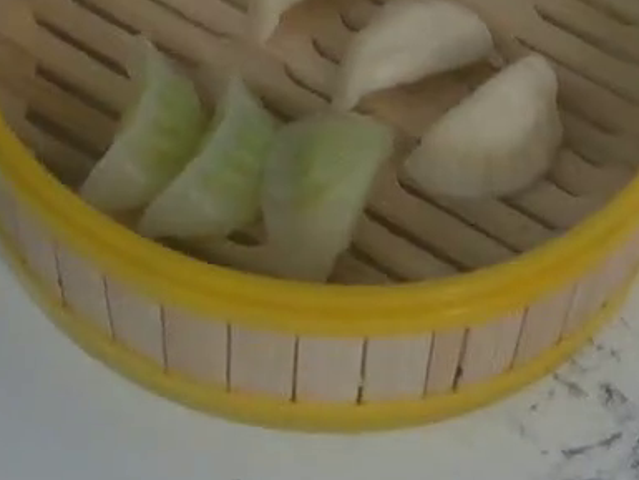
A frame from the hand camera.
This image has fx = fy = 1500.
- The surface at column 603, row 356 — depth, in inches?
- approx. 18.3 inches
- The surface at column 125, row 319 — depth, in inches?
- approx. 16.8 inches
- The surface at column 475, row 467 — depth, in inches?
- approx. 17.4 inches
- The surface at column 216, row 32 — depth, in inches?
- approx. 19.4 inches
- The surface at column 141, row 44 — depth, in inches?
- approx. 19.1 inches
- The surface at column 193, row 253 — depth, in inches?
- approx. 17.3 inches
